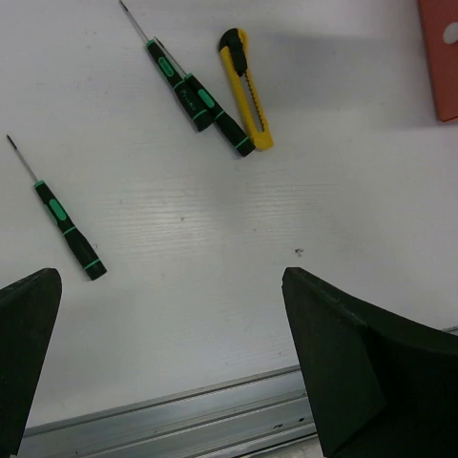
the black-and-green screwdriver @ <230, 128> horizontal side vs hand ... right
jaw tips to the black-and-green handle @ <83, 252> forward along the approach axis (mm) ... 106
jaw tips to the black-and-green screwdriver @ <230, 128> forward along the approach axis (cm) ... 22.6
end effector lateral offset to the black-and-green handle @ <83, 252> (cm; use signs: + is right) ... -8.0
